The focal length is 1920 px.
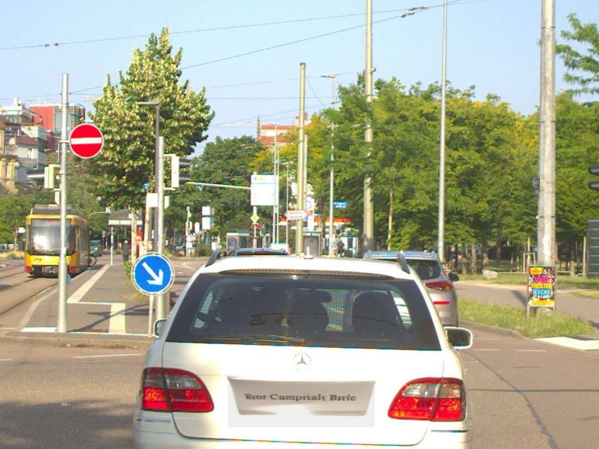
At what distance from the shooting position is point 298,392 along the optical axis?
9.70 metres

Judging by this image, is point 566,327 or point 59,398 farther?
point 566,327

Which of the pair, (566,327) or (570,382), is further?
(566,327)

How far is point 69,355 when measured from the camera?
26246 millimetres

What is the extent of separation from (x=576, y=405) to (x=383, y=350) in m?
11.4

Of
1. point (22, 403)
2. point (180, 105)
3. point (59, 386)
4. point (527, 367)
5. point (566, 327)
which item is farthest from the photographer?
point (180, 105)

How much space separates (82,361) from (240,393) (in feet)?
53.2

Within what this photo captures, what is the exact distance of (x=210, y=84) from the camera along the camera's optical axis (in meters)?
46.7

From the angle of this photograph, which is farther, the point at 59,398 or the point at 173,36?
the point at 173,36

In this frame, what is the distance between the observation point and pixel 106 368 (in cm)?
2383

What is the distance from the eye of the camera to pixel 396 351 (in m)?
9.19

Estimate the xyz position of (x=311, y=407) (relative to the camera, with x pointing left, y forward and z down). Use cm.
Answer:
(-6, 922, 88)

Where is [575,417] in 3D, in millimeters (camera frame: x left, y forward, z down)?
(-2655, 18532, 1850)

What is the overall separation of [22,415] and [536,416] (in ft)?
16.5

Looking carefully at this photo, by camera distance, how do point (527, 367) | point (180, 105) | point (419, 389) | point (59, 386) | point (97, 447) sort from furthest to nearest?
point (180, 105)
point (527, 367)
point (59, 386)
point (97, 447)
point (419, 389)

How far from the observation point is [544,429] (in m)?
17.1

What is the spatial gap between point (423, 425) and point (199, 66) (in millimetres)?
38591

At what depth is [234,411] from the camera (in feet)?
29.8

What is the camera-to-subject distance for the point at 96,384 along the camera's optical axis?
2091 cm

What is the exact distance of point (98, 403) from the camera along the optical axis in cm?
1838

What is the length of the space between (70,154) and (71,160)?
0.37 ft

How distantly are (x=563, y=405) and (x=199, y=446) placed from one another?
460 inches

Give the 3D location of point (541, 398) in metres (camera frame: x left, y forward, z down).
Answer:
(-2.65, 21.15, 1.90)
